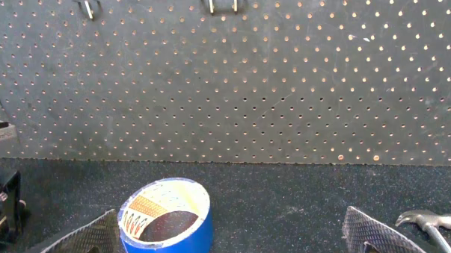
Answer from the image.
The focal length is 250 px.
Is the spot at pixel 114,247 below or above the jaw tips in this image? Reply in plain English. In the image, the spot at pixel 114,247 is below the jaw tips.
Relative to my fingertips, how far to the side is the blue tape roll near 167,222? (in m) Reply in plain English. Estimate: 0.079 metres left.
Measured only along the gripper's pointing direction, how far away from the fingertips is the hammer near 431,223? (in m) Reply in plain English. 0.116 metres from the fingertips.
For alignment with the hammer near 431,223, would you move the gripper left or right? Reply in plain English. Right, as far as I can tell.
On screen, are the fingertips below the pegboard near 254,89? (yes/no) Yes.
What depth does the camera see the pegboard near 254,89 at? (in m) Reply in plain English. The camera is 0.333 metres from the pegboard near 254,89.
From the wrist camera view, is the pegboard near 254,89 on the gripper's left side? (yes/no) No.
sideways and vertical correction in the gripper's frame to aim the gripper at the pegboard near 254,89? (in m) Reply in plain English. In the gripper frame, pointing the fingers straight at the pegboard near 254,89 calls for a shift of 0.027 metres right and 0.027 metres down.
